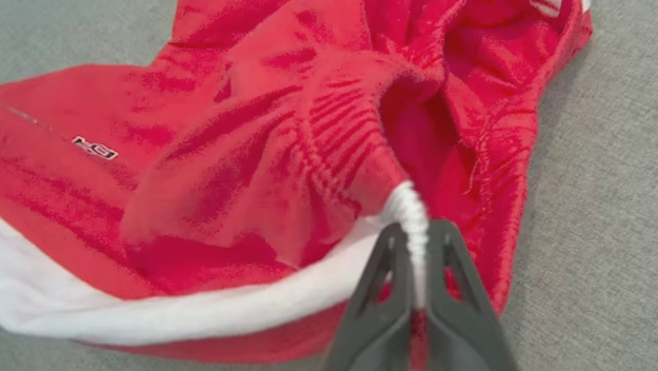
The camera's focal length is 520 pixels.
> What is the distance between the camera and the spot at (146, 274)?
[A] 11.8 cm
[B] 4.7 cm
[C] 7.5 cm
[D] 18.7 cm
[D]
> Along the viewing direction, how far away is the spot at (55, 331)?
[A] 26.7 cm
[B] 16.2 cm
[B]
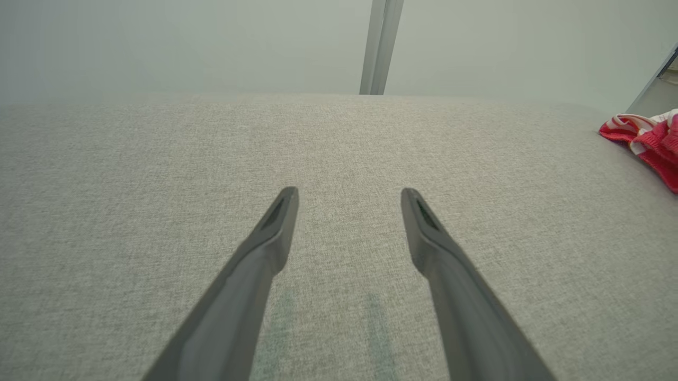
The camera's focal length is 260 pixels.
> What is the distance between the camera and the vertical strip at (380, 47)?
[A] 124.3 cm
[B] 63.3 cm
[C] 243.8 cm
[B]
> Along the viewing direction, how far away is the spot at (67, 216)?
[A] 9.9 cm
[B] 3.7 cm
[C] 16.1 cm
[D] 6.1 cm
[C]
